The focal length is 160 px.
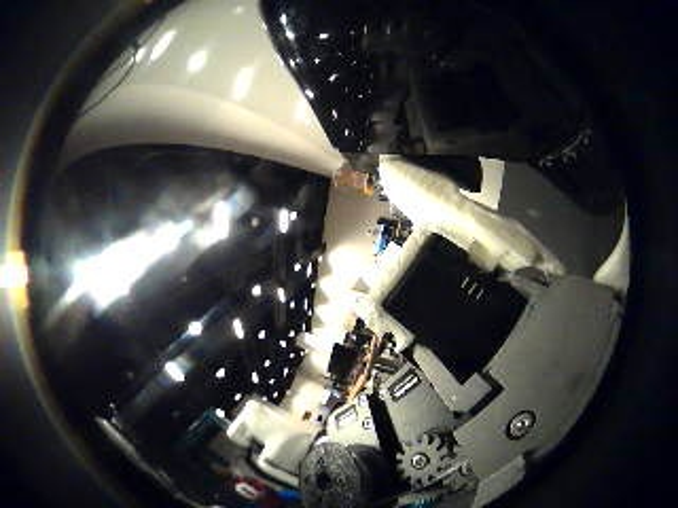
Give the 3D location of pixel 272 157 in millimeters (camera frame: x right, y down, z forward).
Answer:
(-1354, -1944, 2948)

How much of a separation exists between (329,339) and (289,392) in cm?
350.0

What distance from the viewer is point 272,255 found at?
421.1 centimetres

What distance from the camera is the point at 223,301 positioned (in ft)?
10.104

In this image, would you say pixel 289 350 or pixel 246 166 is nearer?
pixel 246 166

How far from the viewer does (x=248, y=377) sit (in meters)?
4.012

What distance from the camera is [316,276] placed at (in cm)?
653.6

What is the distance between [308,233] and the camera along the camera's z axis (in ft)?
17.836

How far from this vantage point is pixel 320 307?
6534 millimetres

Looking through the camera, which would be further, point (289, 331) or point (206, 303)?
point (289, 331)

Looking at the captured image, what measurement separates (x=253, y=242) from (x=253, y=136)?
2.511 meters

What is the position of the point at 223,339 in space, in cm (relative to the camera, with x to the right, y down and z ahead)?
(-281.3, 221.7, 314.0)

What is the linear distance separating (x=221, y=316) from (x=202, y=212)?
7.674ft

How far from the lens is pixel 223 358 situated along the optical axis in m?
3.136

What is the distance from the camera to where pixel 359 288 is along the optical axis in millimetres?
5669

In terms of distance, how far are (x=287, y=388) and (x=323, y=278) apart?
19.131ft

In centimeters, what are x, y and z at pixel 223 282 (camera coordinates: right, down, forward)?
(-246.7, 69.9, 302.5)

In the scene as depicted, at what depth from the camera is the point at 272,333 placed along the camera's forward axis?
4.857 meters

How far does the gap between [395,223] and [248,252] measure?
4.038m

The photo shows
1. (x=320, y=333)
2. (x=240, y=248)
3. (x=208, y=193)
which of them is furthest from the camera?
(x=320, y=333)

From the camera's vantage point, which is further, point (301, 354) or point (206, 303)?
point (301, 354)

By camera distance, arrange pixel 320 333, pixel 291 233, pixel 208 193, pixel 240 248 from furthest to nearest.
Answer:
pixel 320 333, pixel 291 233, pixel 240 248, pixel 208 193

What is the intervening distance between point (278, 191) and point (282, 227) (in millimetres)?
943
